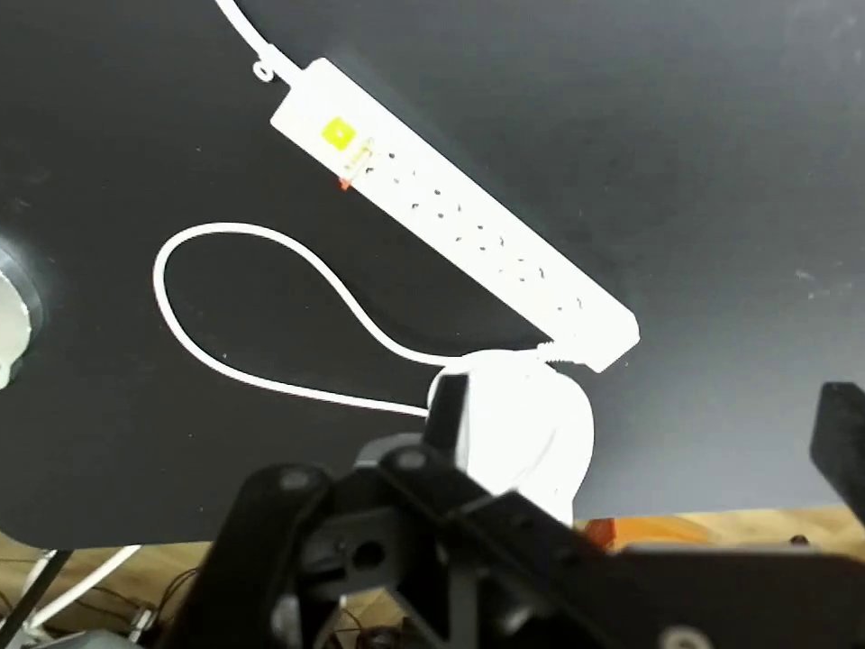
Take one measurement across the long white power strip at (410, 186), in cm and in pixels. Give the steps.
Physical span: about 35.1 cm
Endpoints: (259, 61), (617, 358)
Apparent span = sqrt((617 - 259)^2 + (358 - 61)^2) = 465 px
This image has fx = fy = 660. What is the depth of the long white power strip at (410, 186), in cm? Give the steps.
Depth = focal length * physical span / apparent span = 660 * 35.1 / 465 = 49.8 cm
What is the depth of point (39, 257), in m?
0.559
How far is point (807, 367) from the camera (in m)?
0.616
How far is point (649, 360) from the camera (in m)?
0.613
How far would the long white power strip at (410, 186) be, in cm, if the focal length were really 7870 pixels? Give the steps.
Depth = focal length * physical span / apparent span = 7870 * 35.1 / 465 = 594.1 cm
